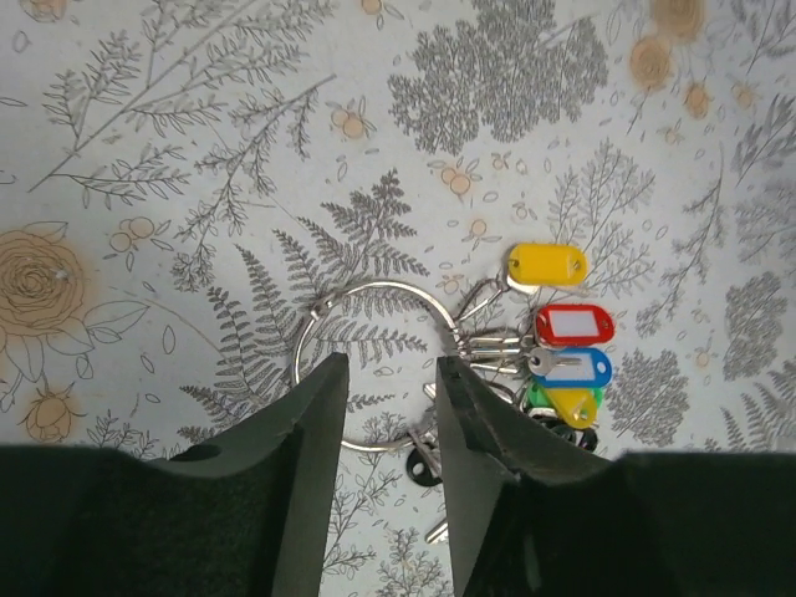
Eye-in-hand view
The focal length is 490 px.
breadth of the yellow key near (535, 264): 2.1 centimetres
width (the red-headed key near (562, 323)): 2.2 centimetres
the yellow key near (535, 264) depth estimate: 25.1 centimetres
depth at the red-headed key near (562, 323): 25.7 centimetres
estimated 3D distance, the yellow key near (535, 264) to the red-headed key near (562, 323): 3.6 centimetres
